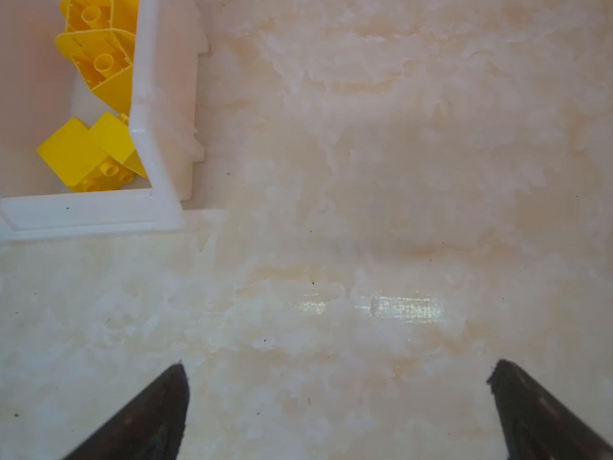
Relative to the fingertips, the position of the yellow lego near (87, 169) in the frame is higher.
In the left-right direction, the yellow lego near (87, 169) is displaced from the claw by 16.0 centimetres left.
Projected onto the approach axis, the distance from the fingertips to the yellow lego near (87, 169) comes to 13.0 centimetres.
